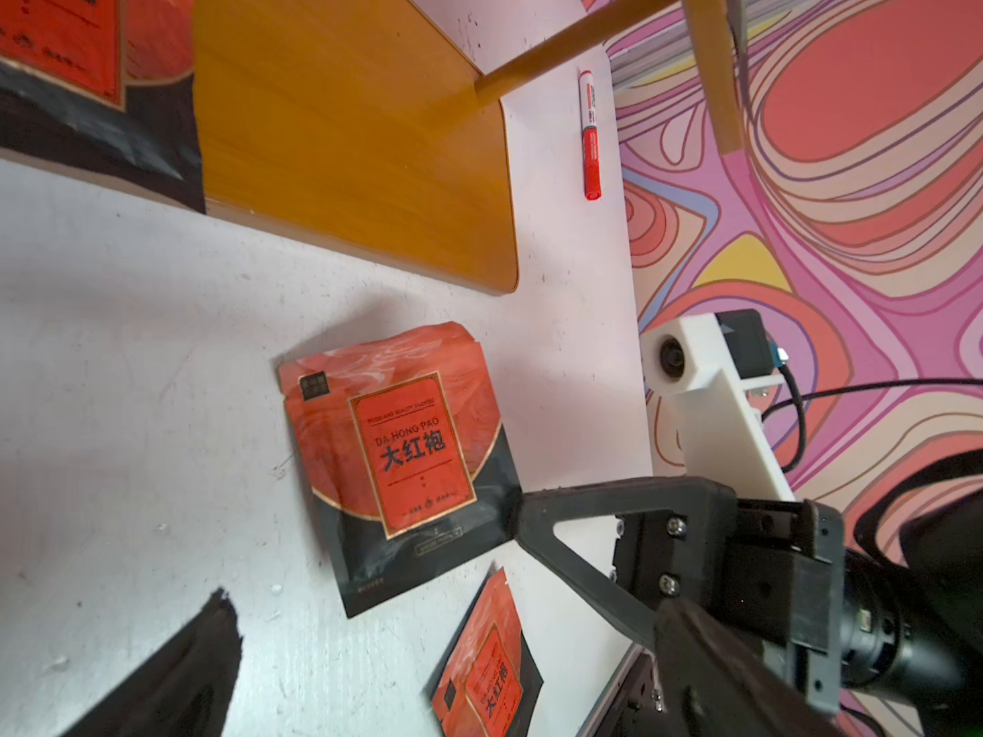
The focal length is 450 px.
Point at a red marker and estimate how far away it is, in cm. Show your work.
Pixel: (585, 78)
Edge pixels: (586, 71), (593, 200)
Apparent size = √((593 − 586)² + (200 − 71)²) = 129 px
Real size ≈ 14.7 cm
Depth = focal length × real size / apparent size = 450 × 14.7 / 129 = 51.3 cm
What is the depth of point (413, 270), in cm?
22.3
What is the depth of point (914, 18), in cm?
52.6
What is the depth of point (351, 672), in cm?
17.1
